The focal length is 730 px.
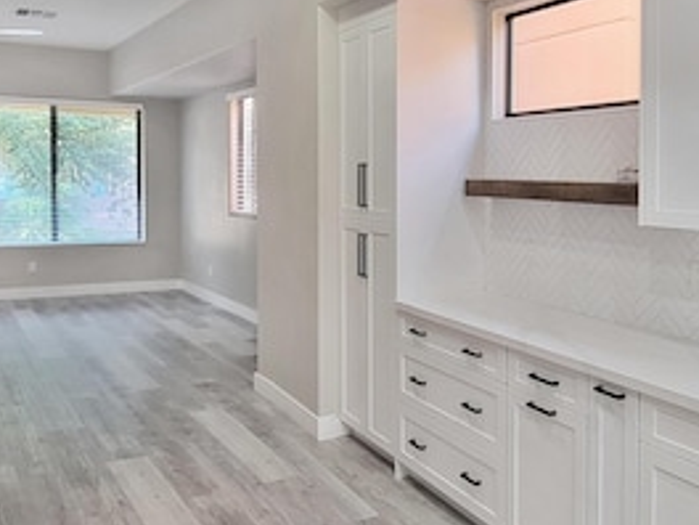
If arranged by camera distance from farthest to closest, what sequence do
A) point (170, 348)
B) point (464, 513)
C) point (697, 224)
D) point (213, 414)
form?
1. point (170, 348)
2. point (213, 414)
3. point (464, 513)
4. point (697, 224)

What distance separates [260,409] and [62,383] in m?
1.58

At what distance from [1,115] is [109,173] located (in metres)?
1.34

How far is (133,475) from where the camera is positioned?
3722 mm

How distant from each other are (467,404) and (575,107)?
138 centimetres

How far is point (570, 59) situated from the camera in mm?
3192

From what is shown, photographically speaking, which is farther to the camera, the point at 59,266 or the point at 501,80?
the point at 59,266

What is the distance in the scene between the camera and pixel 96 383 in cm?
530

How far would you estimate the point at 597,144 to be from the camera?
3.04 metres

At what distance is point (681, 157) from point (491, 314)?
111 cm

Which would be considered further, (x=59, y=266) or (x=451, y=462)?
(x=59, y=266)

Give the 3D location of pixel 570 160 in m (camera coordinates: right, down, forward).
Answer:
(0.99, -0.46, 3.18)

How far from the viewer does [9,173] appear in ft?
27.9

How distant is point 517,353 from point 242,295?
520 centimetres

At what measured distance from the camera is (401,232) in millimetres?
3509

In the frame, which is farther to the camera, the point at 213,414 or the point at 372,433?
the point at 213,414

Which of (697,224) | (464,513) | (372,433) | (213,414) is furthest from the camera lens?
(213,414)

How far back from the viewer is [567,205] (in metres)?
3.17

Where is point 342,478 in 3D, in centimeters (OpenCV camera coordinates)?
(-2, 103, 365)

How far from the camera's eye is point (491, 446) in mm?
2912

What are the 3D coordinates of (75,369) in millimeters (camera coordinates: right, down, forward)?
(-2031, 780, 5650)

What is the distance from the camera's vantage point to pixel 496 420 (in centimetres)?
287

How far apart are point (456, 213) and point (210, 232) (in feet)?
17.1
